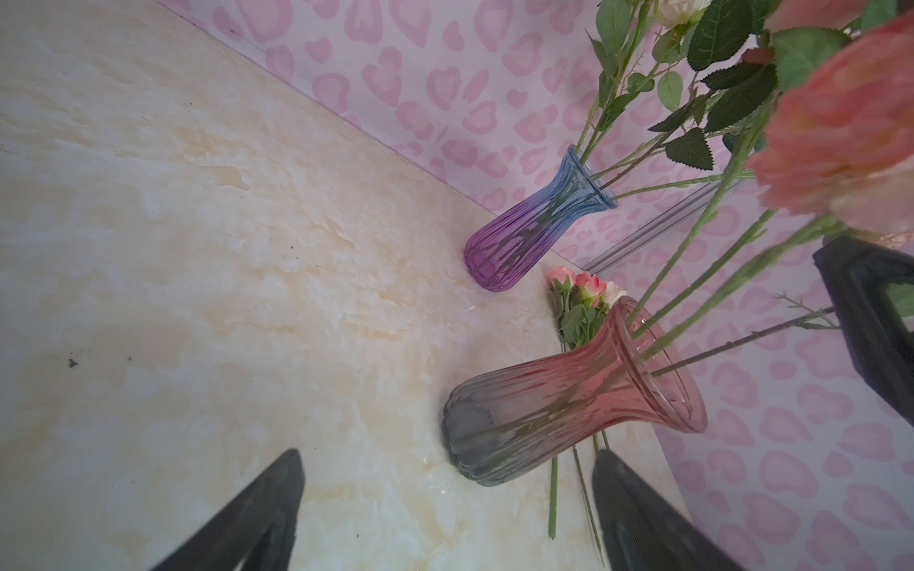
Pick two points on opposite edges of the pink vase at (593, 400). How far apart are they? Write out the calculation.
Physical span ≈ 22.0 cm
Opposite edges: (461, 471), (679, 355)
Apparent span = √((679 − 461)² + (471 − 355)²) = 247 px
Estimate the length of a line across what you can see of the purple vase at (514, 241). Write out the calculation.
Physical span ≈ 21.3 cm
Opposite edges: (472, 276), (590, 179)
Apparent span = √((590 − 472)² + (276 − 179)²) = 153 px
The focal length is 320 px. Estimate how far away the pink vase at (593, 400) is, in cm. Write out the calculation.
Distance from the camera = focal length × physical span / apparent span = 320 × 22.0 / 247 = 28.5 cm
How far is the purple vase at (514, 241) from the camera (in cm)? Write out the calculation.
Distance from the camera = focal length × physical span / apparent span = 320 × 21.3 / 153 = 44.5 cm
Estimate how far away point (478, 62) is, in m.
0.515
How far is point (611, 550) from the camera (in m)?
0.084
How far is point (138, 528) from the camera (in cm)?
18.2
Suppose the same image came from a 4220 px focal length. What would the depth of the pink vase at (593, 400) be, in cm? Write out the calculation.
Distance from the camera = focal length × physical span / apparent span = 4220 × 22.0 / 247 = 375.9 cm
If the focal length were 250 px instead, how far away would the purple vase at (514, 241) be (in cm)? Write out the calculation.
Distance from the camera = focal length × physical span / apparent span = 250 × 21.3 / 153 = 34.8 cm
